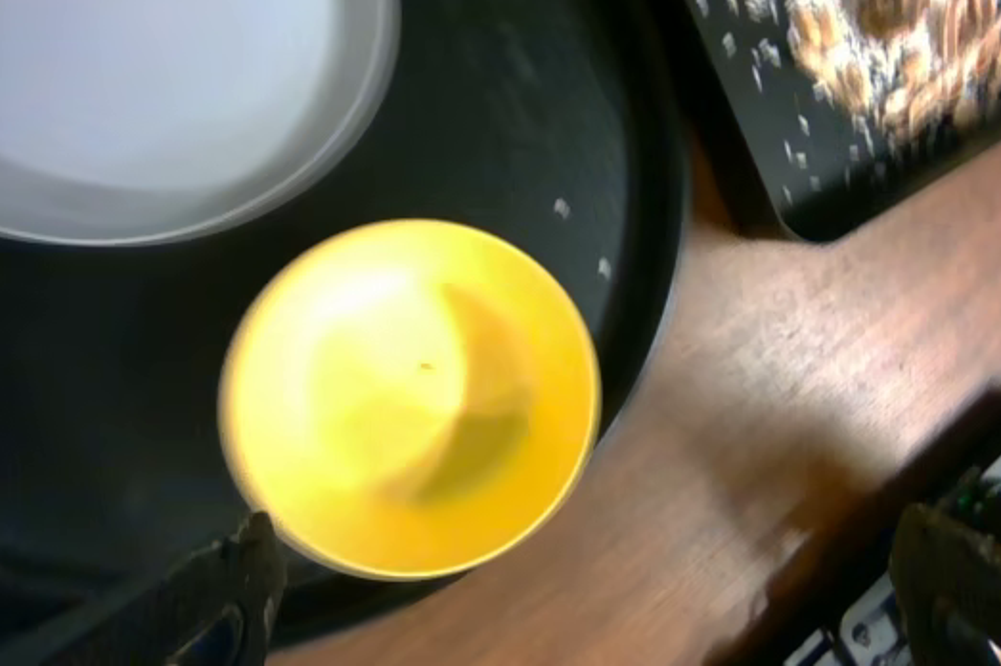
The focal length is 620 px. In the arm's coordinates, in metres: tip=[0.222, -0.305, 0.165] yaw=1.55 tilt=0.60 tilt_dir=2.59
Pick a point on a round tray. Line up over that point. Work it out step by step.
Round tray: at (519, 146)
Where the gripper would land: (453, 423)
Error right in the picture ≈ 0.025 m
Error up in the picture ≈ 0.119 m
Picture right, in the arm's axes = (cos(yaw), sin(yaw)) = (cos(1.55), sin(1.55)) = (0.021, 1.000)
Picture up, in the arm's axes = (-sin(yaw), cos(yaw)) = (-1.000, 0.021)
Move = error right × picture right + error up × picture up = 0.025 × (0.021, 1.000) + 0.119 × (-1.000, 0.021) = (-0.118, 0.027) m
Goal = tip + move = (0.222, -0.305) + (-0.118, 0.027) = (0.104, -0.278) m
Length of the move = √((-0.118)² + 0.027²) = 0.121 m
Lined up before the move (within 0.02 m)? 0.121 ≥ 0.02, so no
